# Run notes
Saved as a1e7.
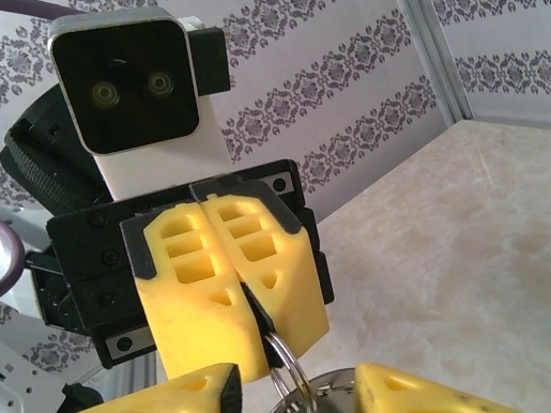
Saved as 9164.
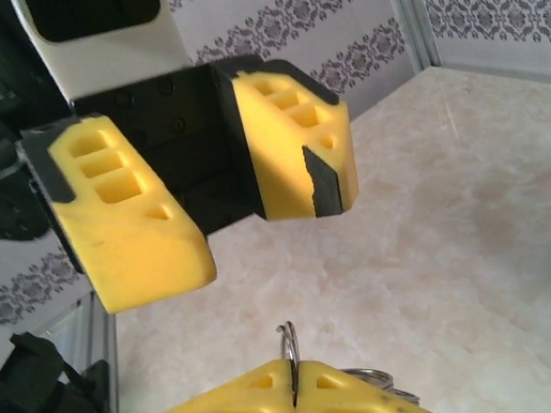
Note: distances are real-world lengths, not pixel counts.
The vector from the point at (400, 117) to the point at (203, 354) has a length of 48 centimetres.
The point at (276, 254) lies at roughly 58 centimetres from the camera.
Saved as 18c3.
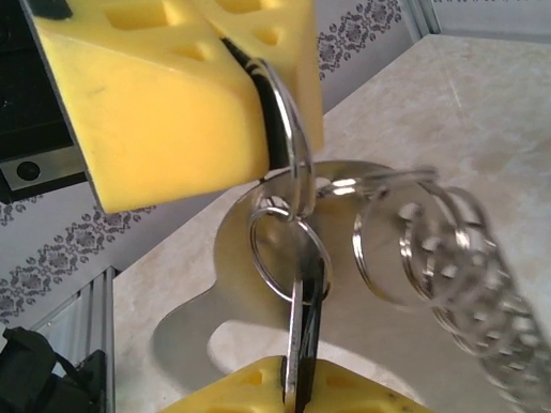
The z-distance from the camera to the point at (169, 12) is 7 centimetres.
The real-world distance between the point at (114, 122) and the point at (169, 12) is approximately 2 centimetres.
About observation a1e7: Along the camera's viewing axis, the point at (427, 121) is 84 centimetres out.
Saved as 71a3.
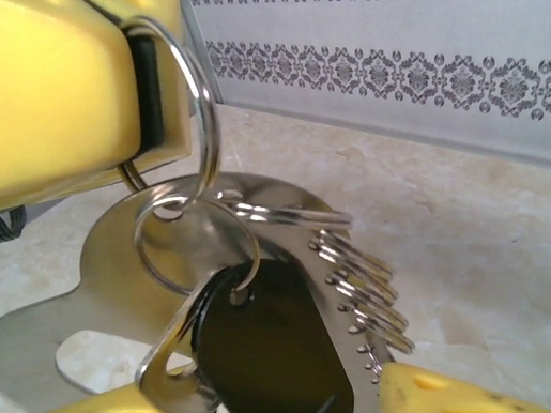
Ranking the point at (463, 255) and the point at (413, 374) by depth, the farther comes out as the point at (463, 255).
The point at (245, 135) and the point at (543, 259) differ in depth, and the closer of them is the point at (543, 259).
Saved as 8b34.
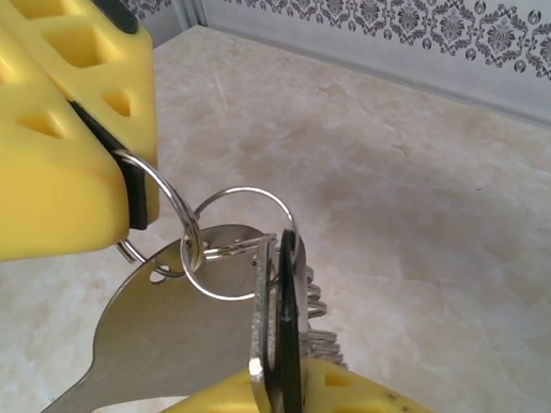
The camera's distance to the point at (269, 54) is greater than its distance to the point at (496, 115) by 19 centimetres.
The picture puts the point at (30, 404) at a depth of 34 centimetres.
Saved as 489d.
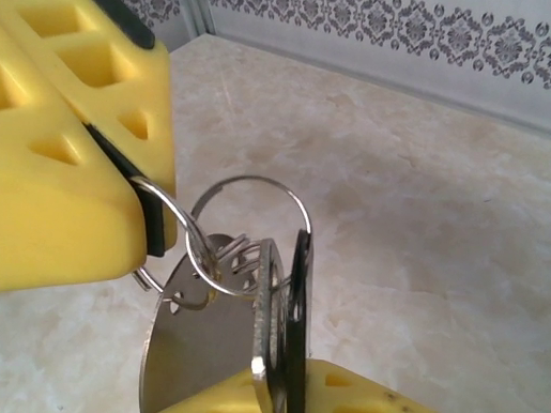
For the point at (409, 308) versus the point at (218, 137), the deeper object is the point at (218, 137).
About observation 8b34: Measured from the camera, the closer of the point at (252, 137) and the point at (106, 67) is the point at (106, 67).
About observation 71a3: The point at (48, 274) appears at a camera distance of 54 centimetres.
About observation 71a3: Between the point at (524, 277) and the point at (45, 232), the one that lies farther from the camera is the point at (45, 232).
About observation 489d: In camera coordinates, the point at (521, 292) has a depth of 34 centimetres.
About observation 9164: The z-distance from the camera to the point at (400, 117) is 70 centimetres.
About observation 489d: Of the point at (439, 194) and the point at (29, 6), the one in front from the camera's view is the point at (29, 6).
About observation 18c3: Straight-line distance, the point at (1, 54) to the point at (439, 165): 45 centimetres.
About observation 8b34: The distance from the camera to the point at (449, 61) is 54 centimetres.
